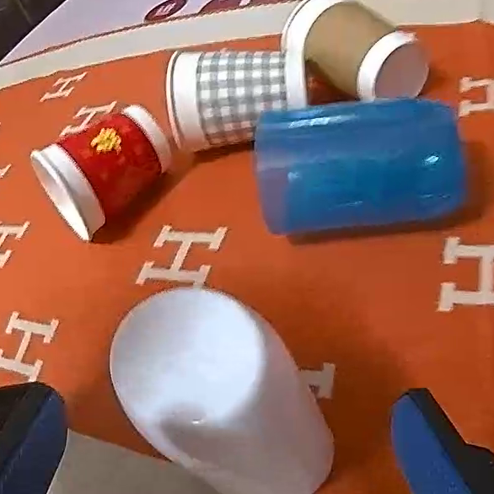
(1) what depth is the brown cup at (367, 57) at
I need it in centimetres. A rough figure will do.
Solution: 31 centimetres
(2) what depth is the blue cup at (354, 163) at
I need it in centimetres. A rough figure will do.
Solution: 25 centimetres
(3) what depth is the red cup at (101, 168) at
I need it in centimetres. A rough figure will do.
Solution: 33 centimetres
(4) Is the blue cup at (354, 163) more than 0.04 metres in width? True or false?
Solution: true
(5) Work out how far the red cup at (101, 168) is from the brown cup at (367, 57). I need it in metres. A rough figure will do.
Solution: 0.19 metres
